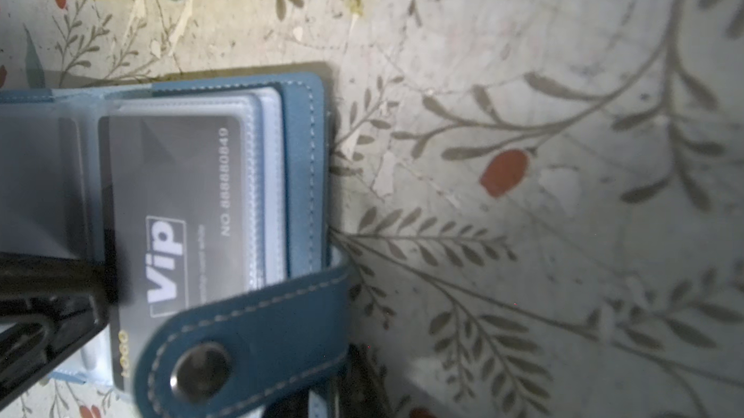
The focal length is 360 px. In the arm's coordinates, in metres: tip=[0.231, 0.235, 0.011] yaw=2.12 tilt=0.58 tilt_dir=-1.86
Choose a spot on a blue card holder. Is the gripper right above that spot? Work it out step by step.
Blue card holder: at (276, 362)
Where the gripper would land: (329, 367)
Error right in the picture ≈ 0.002 m
Error up in the picture ≈ 0.016 m
Picture right, in the arm's axes = (cos(yaw), sin(yaw)) = (cos(2.12), sin(2.12)) = (-0.522, 0.853)
Picture up, in the arm's axes = (-sin(yaw), cos(yaw)) = (-0.853, -0.522)
Move = error right × picture right + error up × picture up = 0.002 × (-0.522, 0.853) + 0.016 × (-0.853, -0.522) = (-0.015, -0.007) m
Target = tip + move = (0.231, 0.235) + (-0.015, -0.007) = (0.216, 0.228) m
Length of the move = √((-0.015)² + (-0.007)²) = 0.017 m
Lined up (within 0.02 m)? 0.017 < 0.02, so yes
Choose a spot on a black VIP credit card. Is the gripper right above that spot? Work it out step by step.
Black VIP credit card: at (177, 205)
Where the gripper would land: (329, 367)
Error right in the picture ≈ -0.038 m
Error up in the picture ≈ 0.040 m
Picture right, in the arm's axes = (cos(yaw), sin(yaw)) = (cos(2.12), sin(2.12)) = (-0.522, 0.853)
Picture up, in the arm's axes = (-sin(yaw), cos(yaw)) = (-0.853, -0.522)
Move = error right × picture right + error up × picture up = -0.038 × (-0.522, 0.853) + 0.040 × (-0.853, -0.522) = (-0.014, -0.053) m
Target = tip + move = (0.231, 0.235) + (-0.014, -0.053) = (0.217, 0.182) m
Length of the move = √((-0.014)² + (-0.053)²) = 0.055 m
Lined up (within 0.02 m)? 0.055 ≥ 0.02, so no
